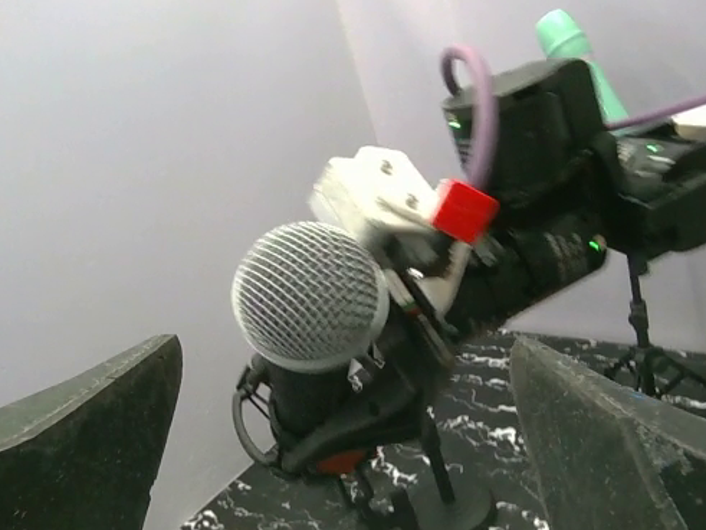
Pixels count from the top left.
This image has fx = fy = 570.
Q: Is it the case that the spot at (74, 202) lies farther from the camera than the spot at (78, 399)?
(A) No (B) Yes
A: (B) Yes
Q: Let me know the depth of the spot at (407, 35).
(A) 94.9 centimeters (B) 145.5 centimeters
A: (A) 94.9 centimeters
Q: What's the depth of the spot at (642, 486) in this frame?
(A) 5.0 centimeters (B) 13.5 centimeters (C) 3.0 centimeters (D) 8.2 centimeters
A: (D) 8.2 centimeters
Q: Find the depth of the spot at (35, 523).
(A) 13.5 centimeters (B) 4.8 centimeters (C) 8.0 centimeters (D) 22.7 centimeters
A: (C) 8.0 centimeters
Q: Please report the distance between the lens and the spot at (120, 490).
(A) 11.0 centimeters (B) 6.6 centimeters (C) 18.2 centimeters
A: (A) 11.0 centimeters
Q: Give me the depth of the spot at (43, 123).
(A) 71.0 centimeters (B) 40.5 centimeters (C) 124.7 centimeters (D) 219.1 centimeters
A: (A) 71.0 centimeters
